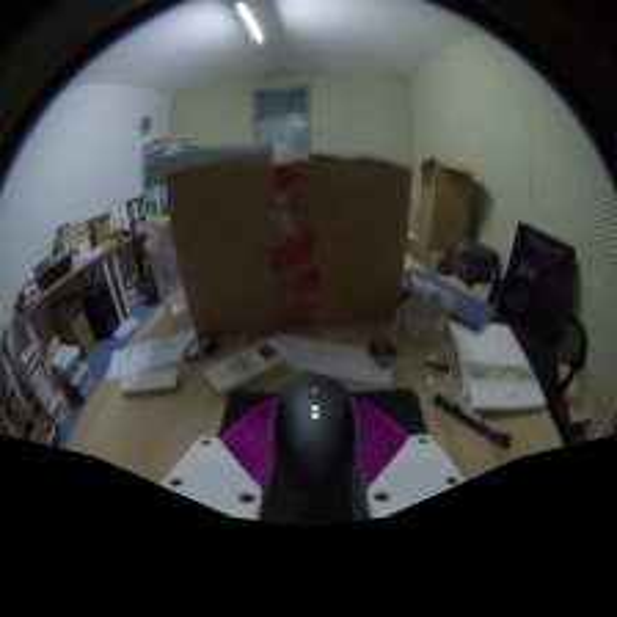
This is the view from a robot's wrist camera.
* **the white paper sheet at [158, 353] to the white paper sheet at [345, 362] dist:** 35 cm
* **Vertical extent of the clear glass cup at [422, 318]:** 5 cm
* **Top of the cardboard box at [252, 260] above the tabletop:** 30 cm
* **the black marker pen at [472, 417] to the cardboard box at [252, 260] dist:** 41 cm
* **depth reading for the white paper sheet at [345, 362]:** 38 cm
